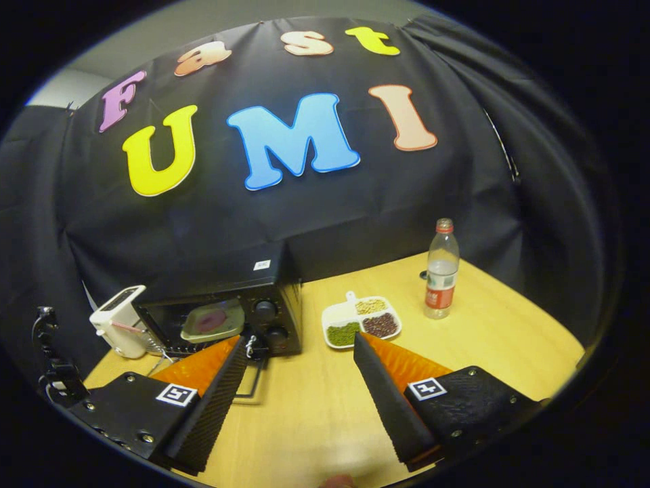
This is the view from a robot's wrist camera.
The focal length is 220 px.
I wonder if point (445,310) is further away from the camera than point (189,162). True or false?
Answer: False.
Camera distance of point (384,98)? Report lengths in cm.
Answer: 48.2
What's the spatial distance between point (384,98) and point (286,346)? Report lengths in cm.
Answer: 75.5
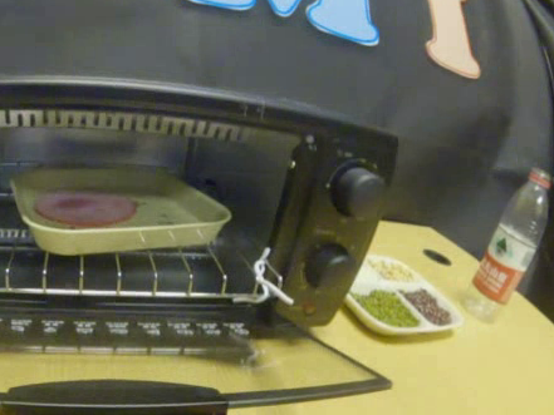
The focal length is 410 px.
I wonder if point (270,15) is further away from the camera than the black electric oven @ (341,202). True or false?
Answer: True.
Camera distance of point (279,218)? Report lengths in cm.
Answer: 29.5
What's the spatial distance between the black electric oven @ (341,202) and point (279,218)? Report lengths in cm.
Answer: 4.7
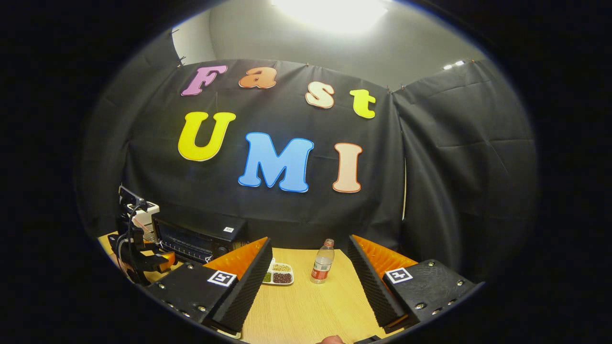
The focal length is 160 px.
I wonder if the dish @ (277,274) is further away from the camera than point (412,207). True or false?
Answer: False.
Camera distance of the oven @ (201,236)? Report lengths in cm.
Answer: 33.2
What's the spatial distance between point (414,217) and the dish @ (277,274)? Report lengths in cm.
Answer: 72.6
